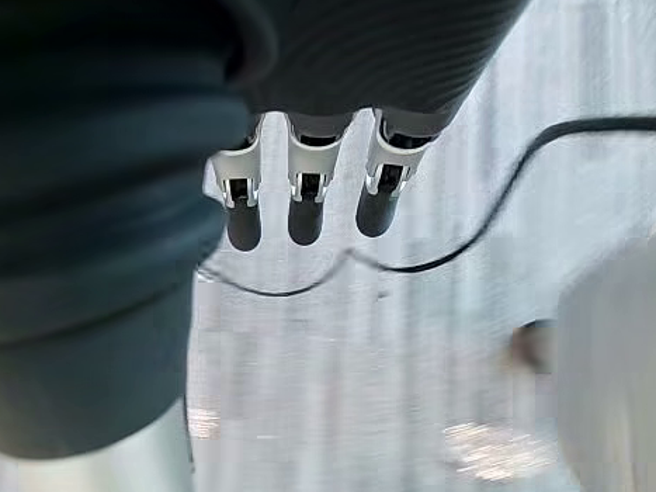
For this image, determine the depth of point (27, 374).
5.5 centimetres
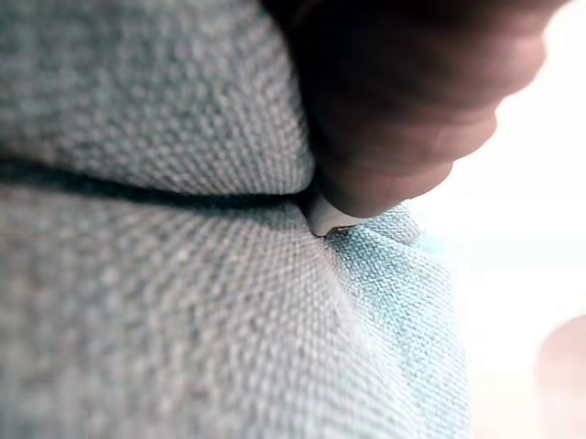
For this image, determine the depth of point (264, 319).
6.2 centimetres
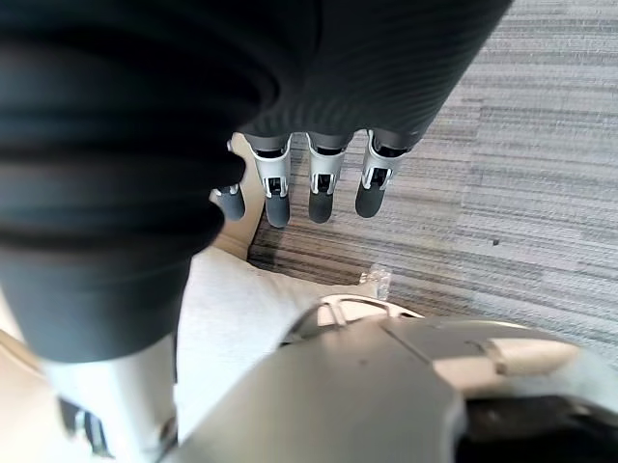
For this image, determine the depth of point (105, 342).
6.1 centimetres
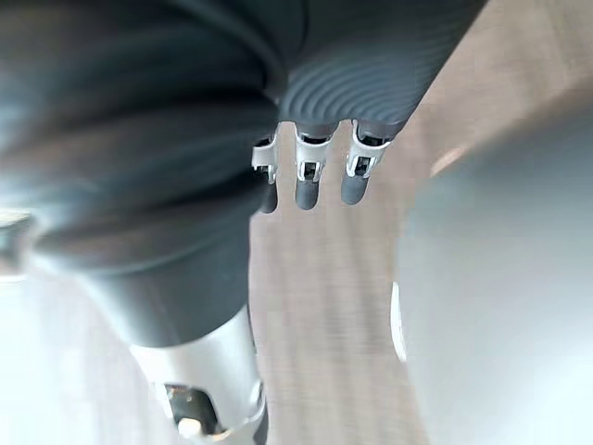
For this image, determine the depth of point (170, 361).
6.7 centimetres
